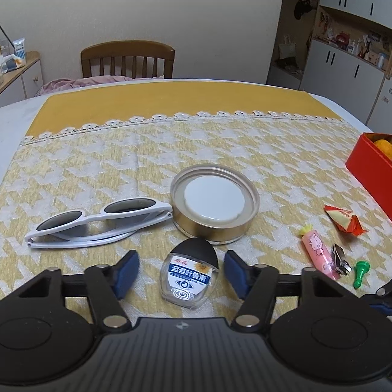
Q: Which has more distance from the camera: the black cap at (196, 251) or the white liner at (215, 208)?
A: the white liner
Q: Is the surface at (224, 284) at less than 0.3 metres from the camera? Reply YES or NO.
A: YES
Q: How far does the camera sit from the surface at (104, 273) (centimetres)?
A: 9.9 centimetres
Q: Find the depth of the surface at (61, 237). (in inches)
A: 6.4 inches
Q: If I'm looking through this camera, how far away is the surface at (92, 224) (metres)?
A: 0.180 metres
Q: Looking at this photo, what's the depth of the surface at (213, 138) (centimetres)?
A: 29.8 centimetres
